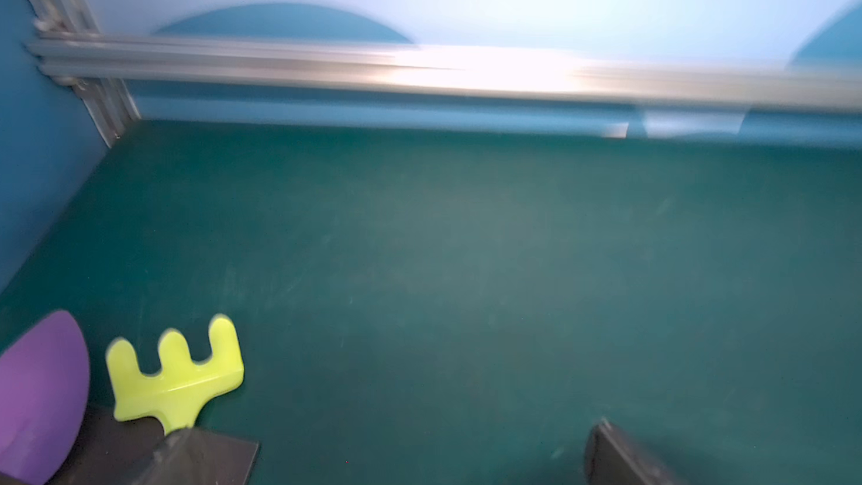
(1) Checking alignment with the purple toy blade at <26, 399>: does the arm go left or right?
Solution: Left.
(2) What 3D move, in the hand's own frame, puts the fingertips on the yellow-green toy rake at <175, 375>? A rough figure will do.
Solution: 13 cm to the left, then 10 cm down, then 10 cm forward.
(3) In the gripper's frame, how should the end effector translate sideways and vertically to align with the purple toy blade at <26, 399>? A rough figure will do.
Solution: 22 cm to the left, then 11 cm down.
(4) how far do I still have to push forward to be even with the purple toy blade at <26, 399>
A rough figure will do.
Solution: 9 cm.
